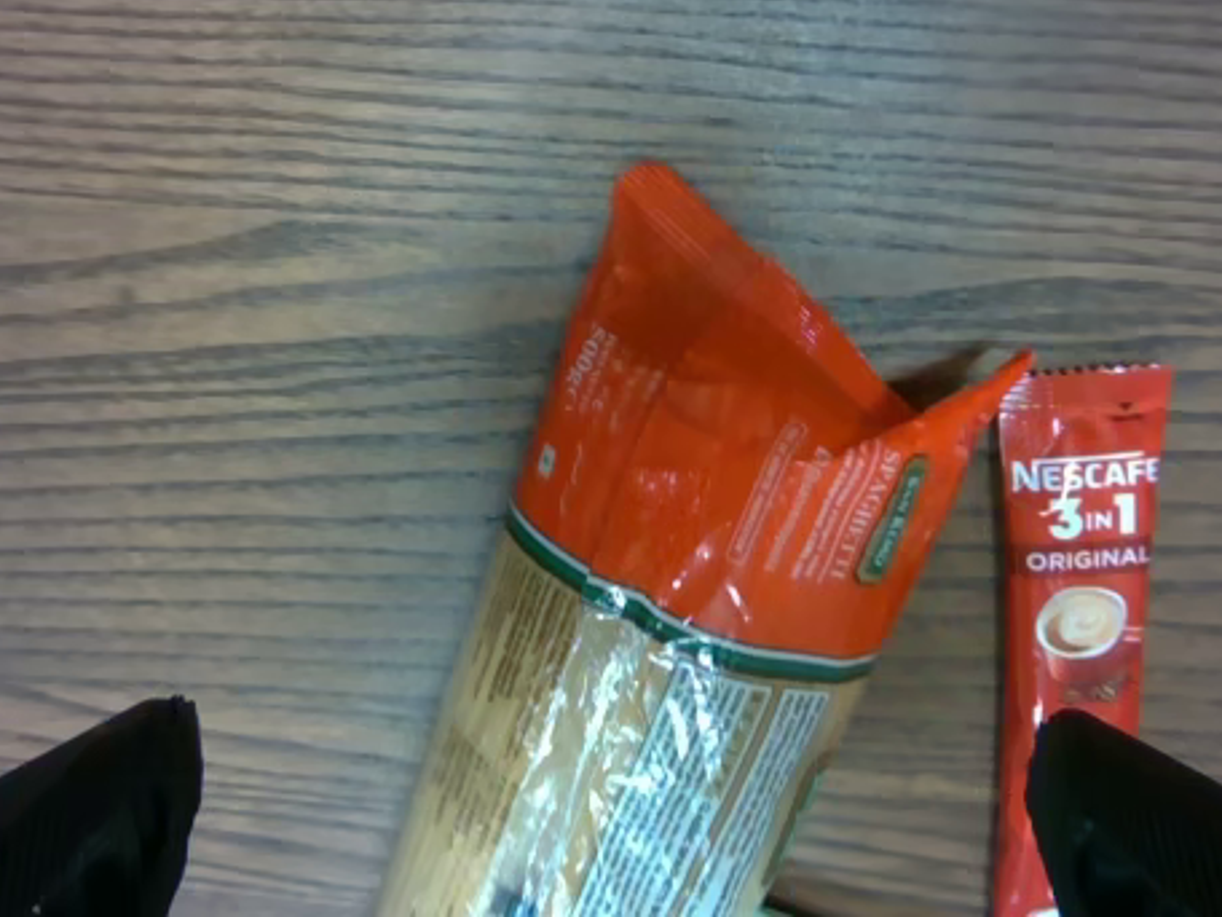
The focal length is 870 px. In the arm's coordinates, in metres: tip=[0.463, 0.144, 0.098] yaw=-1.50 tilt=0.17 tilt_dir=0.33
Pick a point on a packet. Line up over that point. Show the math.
Packet: pixel (735, 492)
Where the gripper would land: (633, 541)
Error right in the picture ≈ 0.017 m
Error up in the picture ≈ 0.010 m
Picture right, in the arm's axes = (cos(yaw), sin(yaw)) = (cos(-1.50), sin(-1.50)) = (0.071, -0.997)
Picture up, in the arm's axes = (-sin(yaw), cos(yaw)) = (0.997, 0.071)
Move = error right · picture right + error up · picture up = 0.017 · (0.071, -0.997) + 0.010 · (0.997, 0.071) = (0.011, -0.016) m
Goal = tip + move = (0.463, 0.144) + (0.011, -0.016) = (0.474, 0.128) m
Length of the move = √(0.011² + (-0.016)²) = 0.019 m
Lined up to begin with (within 0.02 m)? 0.019 < 0.02, so yes
